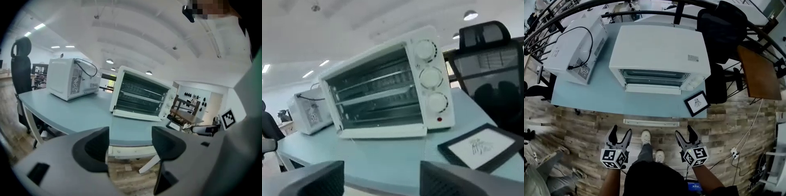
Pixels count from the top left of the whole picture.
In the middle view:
What's the oven at <388, 89>'s width, in inches? Answer: 9.8
